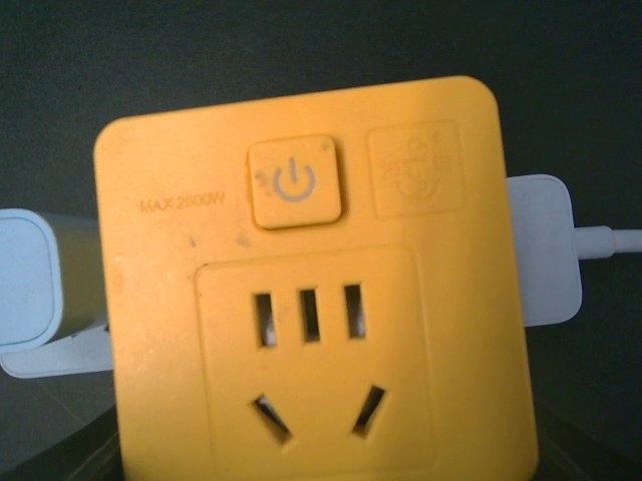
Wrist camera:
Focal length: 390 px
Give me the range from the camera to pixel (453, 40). ~5.6 in
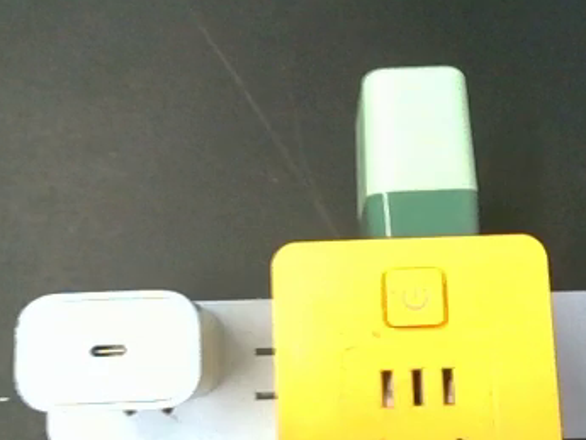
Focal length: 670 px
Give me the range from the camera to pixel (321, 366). ~5.3 in
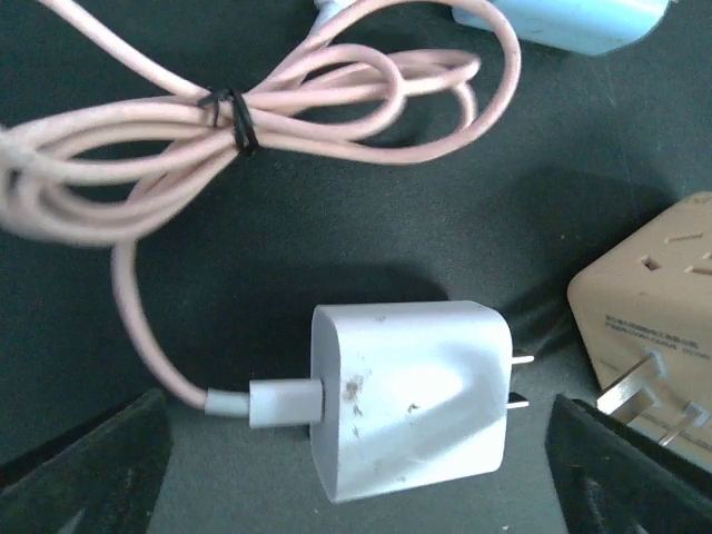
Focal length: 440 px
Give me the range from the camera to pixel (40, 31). ~3.4 in
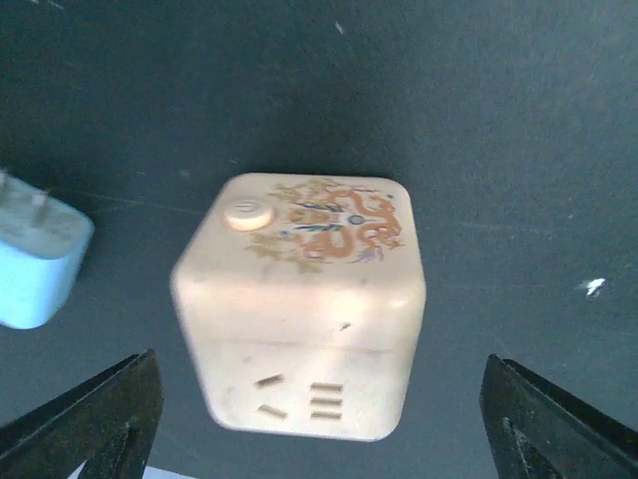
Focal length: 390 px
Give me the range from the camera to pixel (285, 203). ~4.3 in
